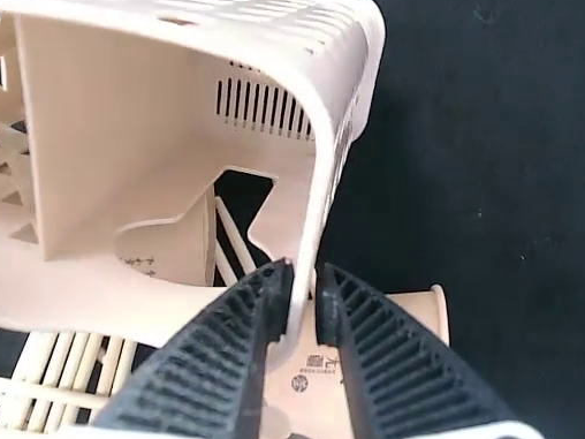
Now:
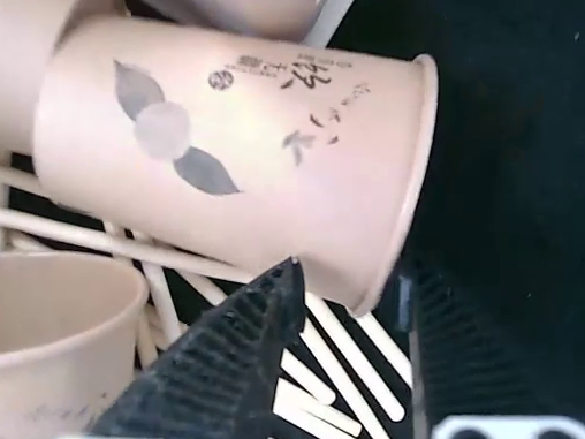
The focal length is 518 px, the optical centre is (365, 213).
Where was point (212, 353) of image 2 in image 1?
on the gripper
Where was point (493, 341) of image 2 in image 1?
on the gripper
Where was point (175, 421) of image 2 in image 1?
on the gripper
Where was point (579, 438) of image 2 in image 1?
on the gripper
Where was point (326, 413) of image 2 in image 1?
out of view
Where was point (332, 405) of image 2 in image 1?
out of view
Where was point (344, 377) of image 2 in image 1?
out of view
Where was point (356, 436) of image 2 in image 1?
out of view
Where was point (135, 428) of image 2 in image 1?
on the gripper
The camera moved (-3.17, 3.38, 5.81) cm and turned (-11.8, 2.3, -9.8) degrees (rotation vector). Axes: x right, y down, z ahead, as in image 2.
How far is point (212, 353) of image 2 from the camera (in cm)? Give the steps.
In image 1: it moves with the camera, so can't triangulate
Depth by eye ≈ 10.0 cm
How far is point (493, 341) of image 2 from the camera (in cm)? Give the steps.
In image 1: it moves with the camera, so can't triangulate
Depth by eye ≈ 10.4 cm
